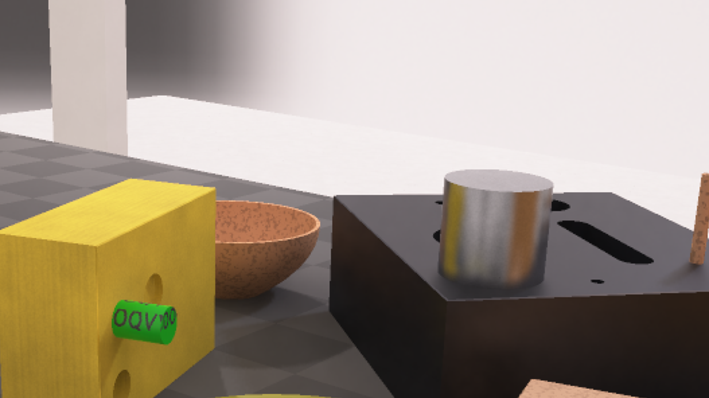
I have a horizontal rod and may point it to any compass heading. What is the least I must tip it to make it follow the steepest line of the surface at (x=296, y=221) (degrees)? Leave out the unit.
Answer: 79
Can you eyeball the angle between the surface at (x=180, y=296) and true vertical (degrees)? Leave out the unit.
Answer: 0
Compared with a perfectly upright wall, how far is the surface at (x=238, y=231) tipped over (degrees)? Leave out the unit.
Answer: 32
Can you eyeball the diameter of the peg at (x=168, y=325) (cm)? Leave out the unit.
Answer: 1.5
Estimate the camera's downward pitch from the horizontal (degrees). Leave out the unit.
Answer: 13
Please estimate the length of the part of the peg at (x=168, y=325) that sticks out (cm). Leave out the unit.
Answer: 2.0
